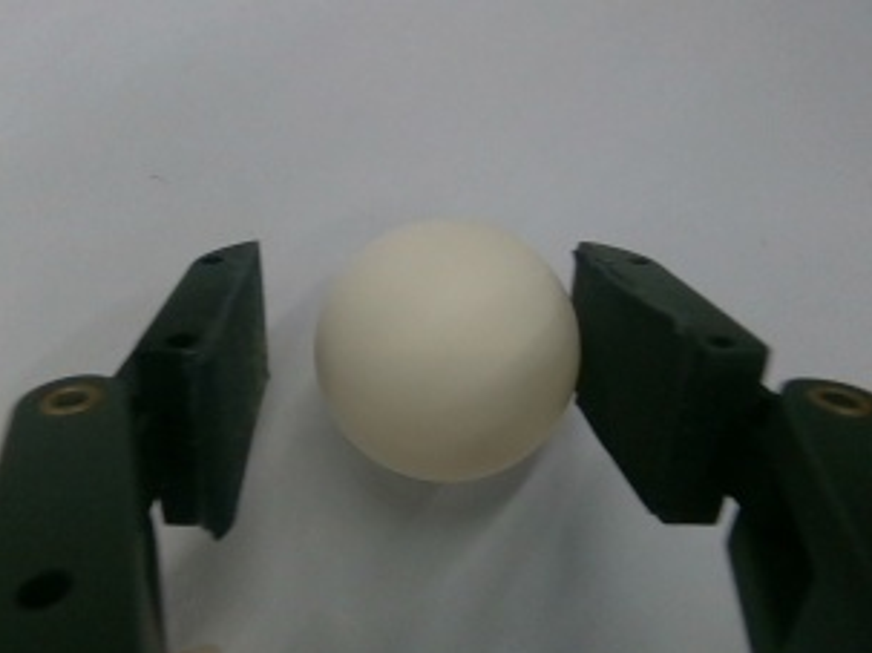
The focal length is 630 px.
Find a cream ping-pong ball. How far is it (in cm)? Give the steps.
Pixel: (447, 349)
Opposite edges: (318, 352), (579, 352)
Size in pixels = 579 - 318 = 261 px
Physical size ~ 3.5 cm
Distance = focal length * physical size / size in pixels = 630 * 3.5 / 261 = 8.4 cm
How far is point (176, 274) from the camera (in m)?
0.117
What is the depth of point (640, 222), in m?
0.133
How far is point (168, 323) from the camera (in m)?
0.074
